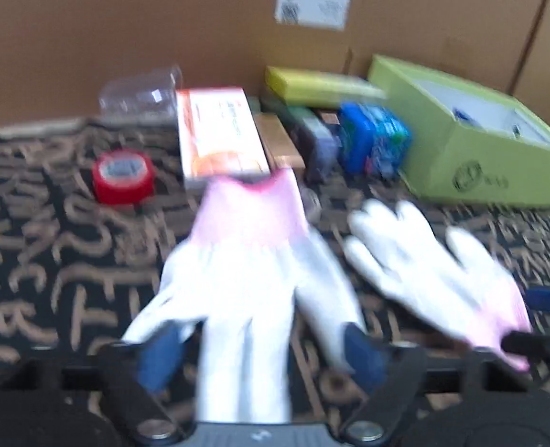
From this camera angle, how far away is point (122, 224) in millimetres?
225

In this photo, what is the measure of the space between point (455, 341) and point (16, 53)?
0.451 metres

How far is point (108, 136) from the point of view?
0.303 meters

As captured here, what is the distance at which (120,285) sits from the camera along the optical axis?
18.9 centimetres

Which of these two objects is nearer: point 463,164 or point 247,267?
point 247,267

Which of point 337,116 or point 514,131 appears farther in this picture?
point 514,131

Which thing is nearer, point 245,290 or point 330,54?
point 245,290

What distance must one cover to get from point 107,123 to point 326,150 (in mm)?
217

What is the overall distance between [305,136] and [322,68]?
0.144m

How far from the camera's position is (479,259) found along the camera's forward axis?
230 millimetres

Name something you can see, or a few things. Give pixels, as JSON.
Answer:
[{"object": "clear cup", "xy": [140, 92]}]

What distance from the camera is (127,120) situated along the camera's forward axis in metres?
0.325

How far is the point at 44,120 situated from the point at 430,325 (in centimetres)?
40.9

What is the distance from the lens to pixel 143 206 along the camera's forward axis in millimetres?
243

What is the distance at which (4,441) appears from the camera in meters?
0.041

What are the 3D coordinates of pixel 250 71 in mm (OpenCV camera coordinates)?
(-26, -165, 363)

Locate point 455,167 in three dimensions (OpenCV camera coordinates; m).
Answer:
(0.168, -0.054, 0.298)

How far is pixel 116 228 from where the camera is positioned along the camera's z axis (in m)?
0.221
